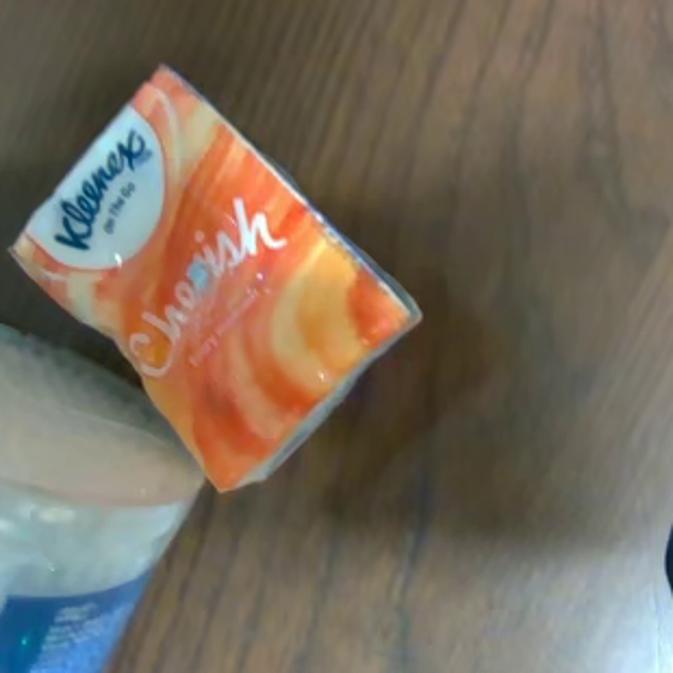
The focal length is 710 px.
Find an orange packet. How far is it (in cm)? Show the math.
Pixel: (181, 248)
Edge pixels: (77, 164), (329, 406)
Apparent size = √((329 - 77)² + (406 - 164)²) = 349 px
True size ≈ 7.2 cm
Depth = focal length × true size / apparent size = 710 × 7.2 / 349 = 14.6 cm
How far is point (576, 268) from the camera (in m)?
0.147
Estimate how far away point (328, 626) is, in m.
0.154
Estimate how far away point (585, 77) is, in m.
0.150
